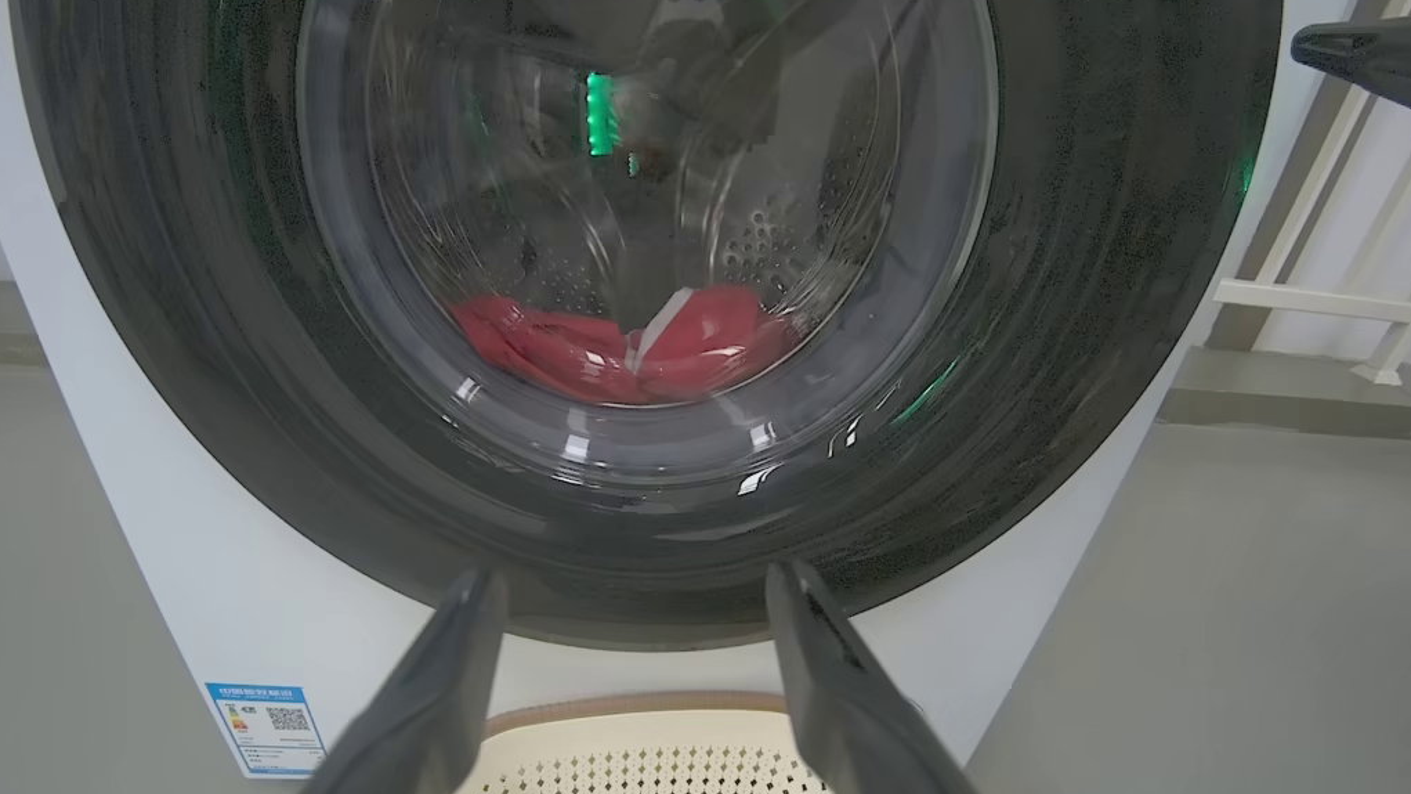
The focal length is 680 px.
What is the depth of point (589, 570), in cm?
35.6
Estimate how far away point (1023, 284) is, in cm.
28.7
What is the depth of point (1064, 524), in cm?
39.9
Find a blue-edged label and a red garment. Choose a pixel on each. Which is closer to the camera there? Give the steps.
Blue-edged label: pixel (267, 715), depth: about 46.0 cm
Red garment: pixel (722, 338), depth: about 40.4 cm
Compare the depths: 40.4 < 46.0
Closer: red garment
